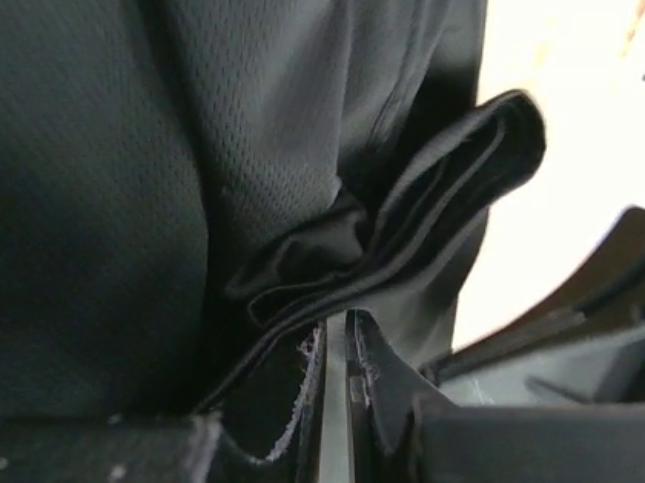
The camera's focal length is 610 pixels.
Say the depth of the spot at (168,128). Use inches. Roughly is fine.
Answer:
4 inches
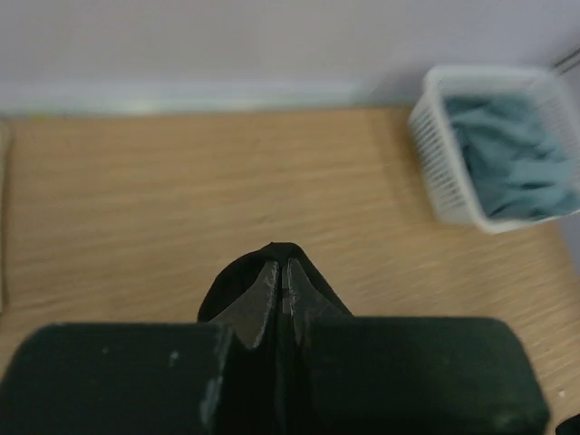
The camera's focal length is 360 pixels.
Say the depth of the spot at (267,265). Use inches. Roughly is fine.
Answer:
5 inches
